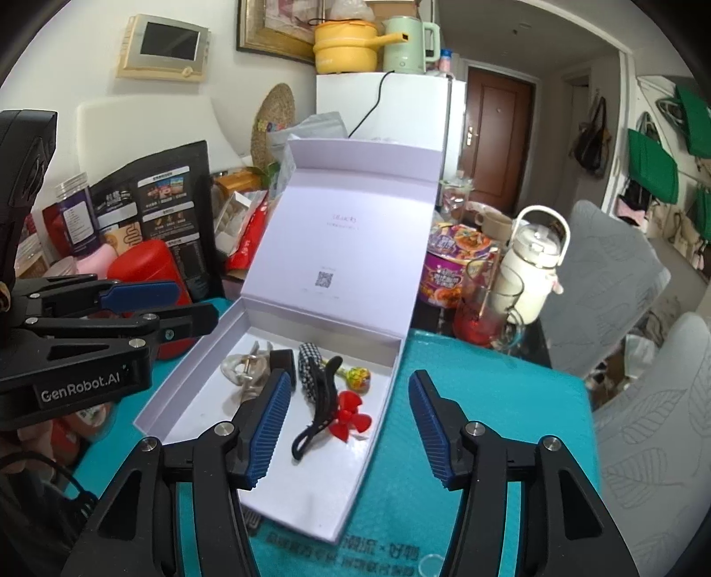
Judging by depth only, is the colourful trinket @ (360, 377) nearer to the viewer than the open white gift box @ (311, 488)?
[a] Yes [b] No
b
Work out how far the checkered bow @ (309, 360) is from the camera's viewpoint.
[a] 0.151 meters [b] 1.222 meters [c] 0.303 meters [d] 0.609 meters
c
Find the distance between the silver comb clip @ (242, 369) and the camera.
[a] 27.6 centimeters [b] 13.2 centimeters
a
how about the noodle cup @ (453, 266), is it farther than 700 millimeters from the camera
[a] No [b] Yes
a
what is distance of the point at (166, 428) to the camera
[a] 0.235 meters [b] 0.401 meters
a
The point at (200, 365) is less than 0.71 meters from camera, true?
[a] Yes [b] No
a
